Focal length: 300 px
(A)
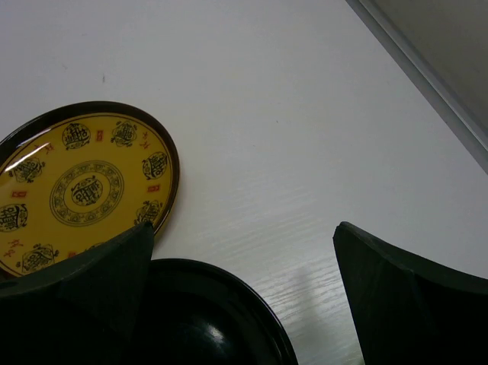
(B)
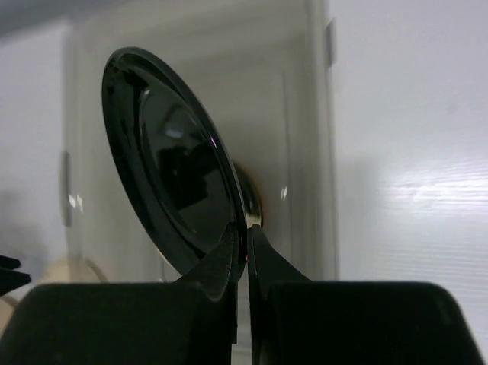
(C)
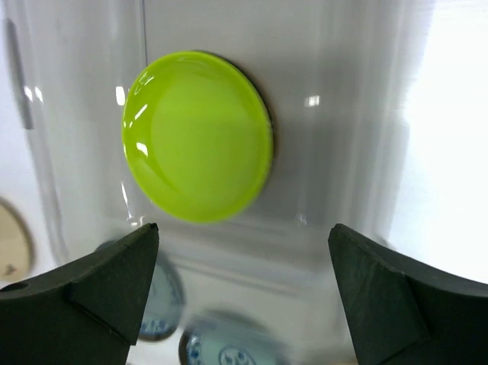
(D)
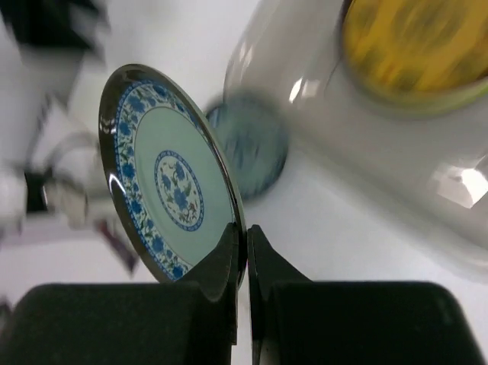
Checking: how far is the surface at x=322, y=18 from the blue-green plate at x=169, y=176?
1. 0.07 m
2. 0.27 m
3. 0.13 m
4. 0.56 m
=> 2.
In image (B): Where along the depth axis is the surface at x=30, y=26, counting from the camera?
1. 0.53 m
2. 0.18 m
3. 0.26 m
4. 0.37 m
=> 1.
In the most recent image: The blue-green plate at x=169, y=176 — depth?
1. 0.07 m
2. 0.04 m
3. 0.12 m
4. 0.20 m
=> 4.
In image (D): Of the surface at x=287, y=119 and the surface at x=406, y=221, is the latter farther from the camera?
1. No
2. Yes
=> 1.
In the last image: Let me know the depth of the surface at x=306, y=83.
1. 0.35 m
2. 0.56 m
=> 1.
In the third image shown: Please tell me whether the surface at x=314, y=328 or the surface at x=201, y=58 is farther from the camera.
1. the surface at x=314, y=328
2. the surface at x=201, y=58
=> 1.
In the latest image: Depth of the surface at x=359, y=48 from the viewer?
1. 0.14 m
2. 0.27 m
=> 2.
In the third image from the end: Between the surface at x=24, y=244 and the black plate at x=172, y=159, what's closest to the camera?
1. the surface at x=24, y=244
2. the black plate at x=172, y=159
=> 2.
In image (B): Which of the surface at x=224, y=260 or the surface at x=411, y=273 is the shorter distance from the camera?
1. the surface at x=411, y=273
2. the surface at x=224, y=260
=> 2.
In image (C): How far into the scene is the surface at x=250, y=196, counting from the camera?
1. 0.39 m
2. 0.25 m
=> 2.
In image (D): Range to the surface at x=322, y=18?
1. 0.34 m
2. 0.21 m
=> 1.
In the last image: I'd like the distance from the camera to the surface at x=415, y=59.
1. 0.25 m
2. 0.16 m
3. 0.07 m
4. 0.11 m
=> 1.
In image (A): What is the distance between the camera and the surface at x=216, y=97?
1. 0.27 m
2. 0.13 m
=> 1.
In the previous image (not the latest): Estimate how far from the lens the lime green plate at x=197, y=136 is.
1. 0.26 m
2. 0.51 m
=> 1.
